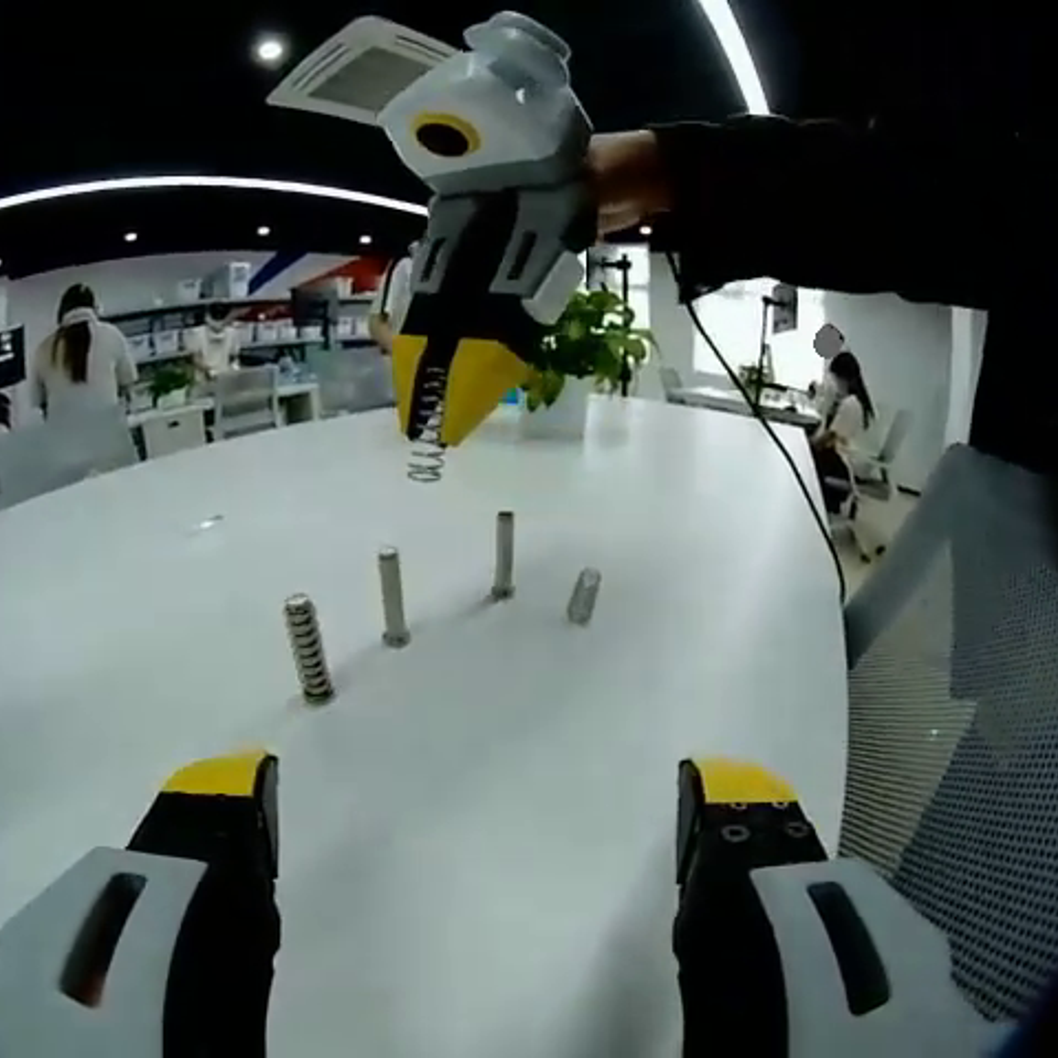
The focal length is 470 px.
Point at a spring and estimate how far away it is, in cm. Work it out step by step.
Position in the image: (433, 375)
Opposite edges: (424, 482), (435, 370)
Size in pixels = √((435 − 424)² + (482 − 370)²) = 113 px
Real size ≈ 5.2 cm
Depth = focal length × real size ÷ size in pixels = 470 × 5.2 ÷ 113 = 21.6 cm
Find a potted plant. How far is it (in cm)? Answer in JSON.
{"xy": [594, 347], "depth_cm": 79.2}
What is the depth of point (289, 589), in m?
0.327
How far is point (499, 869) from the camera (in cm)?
13.8
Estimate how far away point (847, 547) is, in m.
2.318
